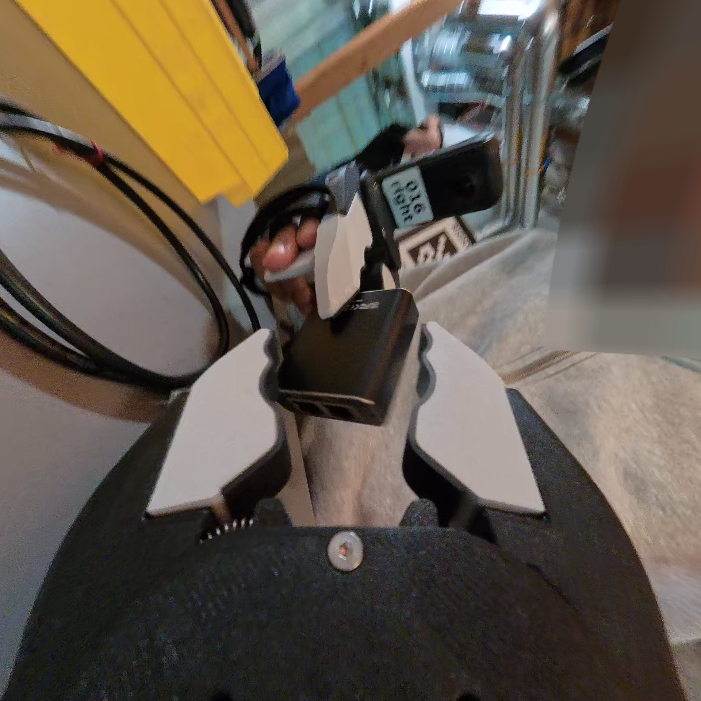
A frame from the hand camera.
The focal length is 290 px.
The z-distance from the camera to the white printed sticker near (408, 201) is 22.7 centimeters.
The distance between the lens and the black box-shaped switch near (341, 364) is 12.2 centimeters.
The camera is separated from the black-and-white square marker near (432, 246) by 92.2 centimeters.
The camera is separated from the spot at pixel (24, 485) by 8.1 centimeters.
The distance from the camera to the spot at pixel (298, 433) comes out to 25.9 centimeters.
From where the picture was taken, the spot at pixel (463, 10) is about 227.5 centimeters away.
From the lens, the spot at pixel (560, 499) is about 6.1 centimeters away.
